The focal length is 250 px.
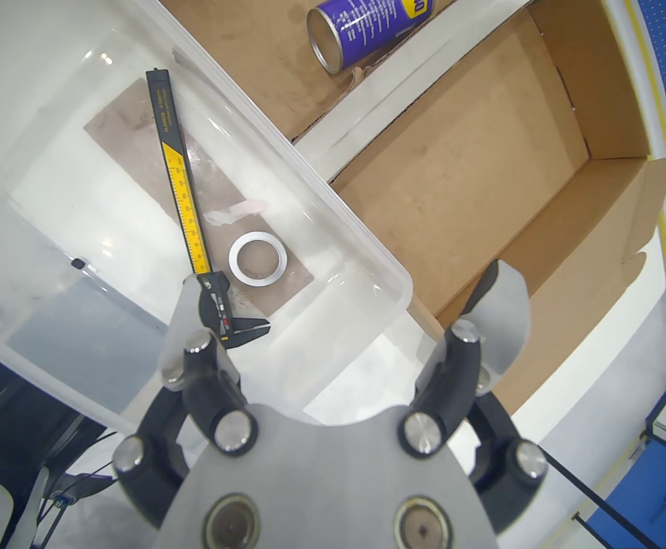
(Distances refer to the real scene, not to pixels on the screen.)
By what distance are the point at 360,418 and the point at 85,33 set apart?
1.497 ft

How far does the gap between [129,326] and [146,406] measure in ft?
0.244

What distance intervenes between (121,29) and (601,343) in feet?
2.508

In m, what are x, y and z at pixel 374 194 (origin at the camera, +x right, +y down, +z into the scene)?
(0.042, -0.069, 0.243)

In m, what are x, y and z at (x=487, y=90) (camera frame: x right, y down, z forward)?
(0.159, -0.178, 0.243)

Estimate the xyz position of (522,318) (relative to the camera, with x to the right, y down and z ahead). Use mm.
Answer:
(65, 19, 83)

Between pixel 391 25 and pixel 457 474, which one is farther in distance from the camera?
pixel 391 25

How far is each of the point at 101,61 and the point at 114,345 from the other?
213 millimetres

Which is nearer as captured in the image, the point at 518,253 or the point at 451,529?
the point at 451,529

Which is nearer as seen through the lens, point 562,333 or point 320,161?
point 320,161

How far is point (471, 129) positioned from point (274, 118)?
0.197m

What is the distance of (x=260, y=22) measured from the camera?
7.26 inches

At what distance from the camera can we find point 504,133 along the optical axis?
0.852ft

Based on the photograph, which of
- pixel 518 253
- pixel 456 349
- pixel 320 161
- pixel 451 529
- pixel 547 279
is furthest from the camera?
pixel 518 253

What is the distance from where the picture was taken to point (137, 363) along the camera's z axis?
182mm

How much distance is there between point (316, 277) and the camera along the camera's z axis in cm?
25.2

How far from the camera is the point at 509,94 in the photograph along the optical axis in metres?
0.250

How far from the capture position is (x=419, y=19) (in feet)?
0.591

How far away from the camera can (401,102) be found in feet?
0.552

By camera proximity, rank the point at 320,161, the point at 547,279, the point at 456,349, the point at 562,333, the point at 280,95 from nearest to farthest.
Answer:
1. the point at 456,349
2. the point at 320,161
3. the point at 280,95
4. the point at 547,279
5. the point at 562,333

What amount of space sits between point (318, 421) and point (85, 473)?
83.0 centimetres

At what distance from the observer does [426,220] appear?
263 mm

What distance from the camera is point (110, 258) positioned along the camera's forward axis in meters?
0.202
